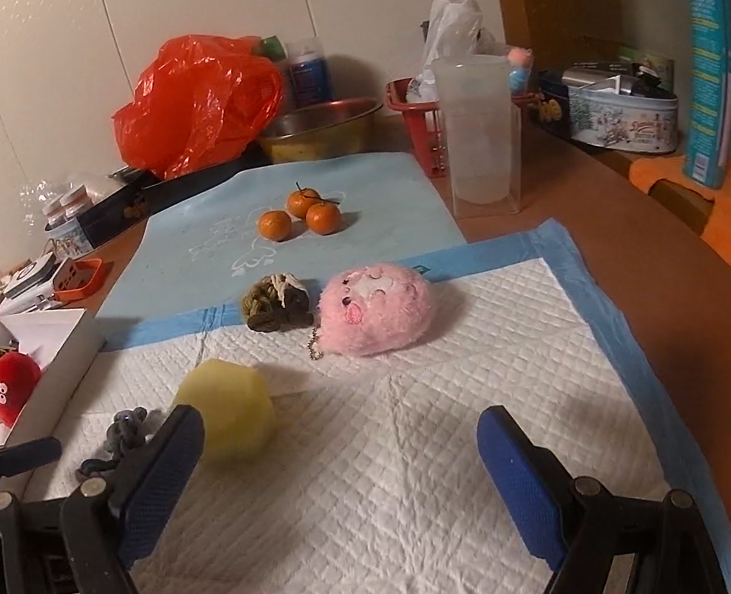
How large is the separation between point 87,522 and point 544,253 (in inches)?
12.29

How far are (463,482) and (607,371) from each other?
0.371 feet

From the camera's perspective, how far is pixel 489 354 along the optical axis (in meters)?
0.223

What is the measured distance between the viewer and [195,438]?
0.098m

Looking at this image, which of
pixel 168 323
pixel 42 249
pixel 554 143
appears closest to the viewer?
pixel 168 323

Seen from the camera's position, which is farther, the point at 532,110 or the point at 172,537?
the point at 532,110

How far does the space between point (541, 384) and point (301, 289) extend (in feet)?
0.599

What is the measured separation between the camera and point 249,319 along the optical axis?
266mm

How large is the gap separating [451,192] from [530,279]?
171 millimetres

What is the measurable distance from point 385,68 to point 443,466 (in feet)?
2.345

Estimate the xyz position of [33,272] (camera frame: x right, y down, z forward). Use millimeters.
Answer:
(-452, -37, 360)

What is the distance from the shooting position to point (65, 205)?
0.464 metres

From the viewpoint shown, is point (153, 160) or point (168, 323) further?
point (153, 160)

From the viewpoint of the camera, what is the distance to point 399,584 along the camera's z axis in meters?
0.131

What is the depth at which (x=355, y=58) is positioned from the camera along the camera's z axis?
625 mm

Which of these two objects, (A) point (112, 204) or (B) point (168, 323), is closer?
(B) point (168, 323)

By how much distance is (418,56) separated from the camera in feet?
2.074

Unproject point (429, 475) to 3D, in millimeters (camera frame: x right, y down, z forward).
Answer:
(33, 89, 172)

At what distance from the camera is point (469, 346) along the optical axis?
23.1 centimetres

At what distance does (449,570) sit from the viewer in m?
0.132

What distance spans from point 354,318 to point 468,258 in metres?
0.119

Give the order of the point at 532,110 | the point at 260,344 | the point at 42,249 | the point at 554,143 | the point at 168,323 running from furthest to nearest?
1. the point at 42,249
2. the point at 532,110
3. the point at 554,143
4. the point at 168,323
5. the point at 260,344

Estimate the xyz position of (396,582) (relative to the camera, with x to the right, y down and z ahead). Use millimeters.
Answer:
(16, 128, 132)
